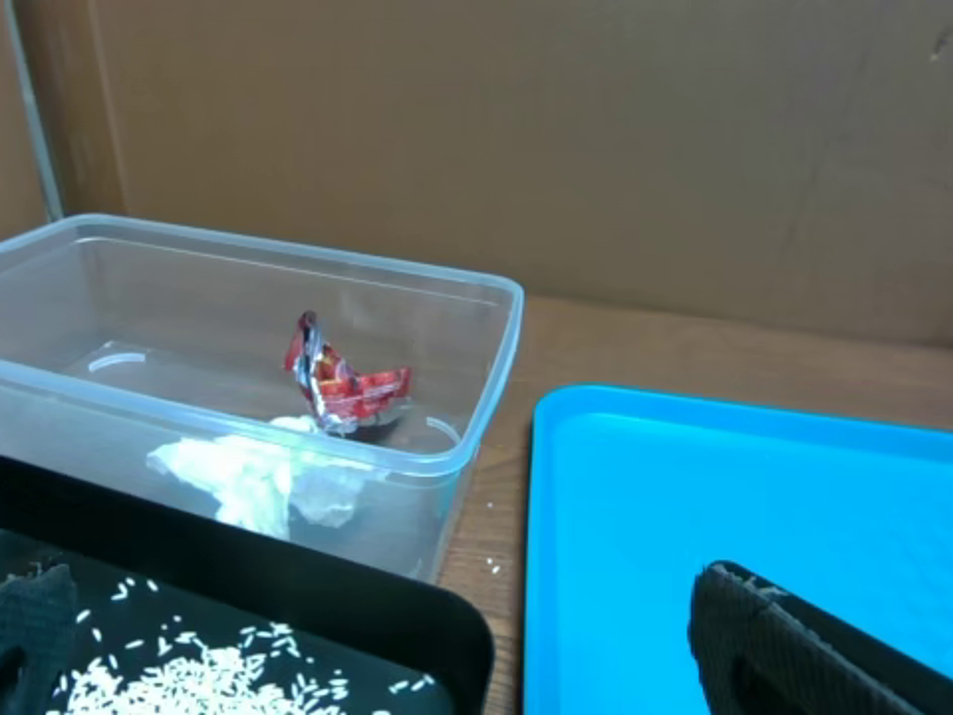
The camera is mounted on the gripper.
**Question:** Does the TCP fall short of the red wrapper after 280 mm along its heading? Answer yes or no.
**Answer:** no

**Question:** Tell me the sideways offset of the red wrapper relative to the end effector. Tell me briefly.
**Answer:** From here, 18 mm to the left.

